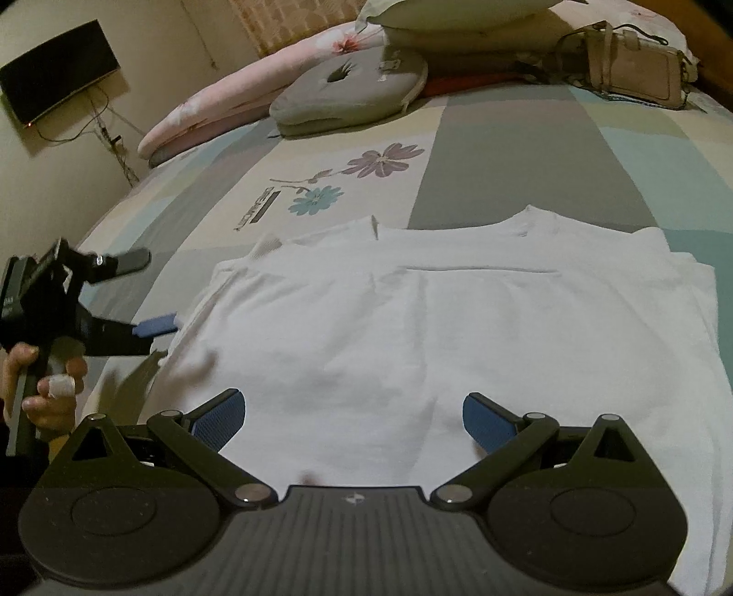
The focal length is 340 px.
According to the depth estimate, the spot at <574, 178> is 27.1 cm from the camera.
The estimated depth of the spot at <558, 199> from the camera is 25.9 cm.
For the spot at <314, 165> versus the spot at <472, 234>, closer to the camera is the spot at <472, 234>.
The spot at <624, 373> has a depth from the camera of 13.8 cm.
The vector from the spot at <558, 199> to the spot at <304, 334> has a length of 25.1 cm.
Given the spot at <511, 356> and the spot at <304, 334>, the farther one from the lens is the spot at <304, 334>.
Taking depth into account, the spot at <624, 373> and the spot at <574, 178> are 22.7 cm apart.
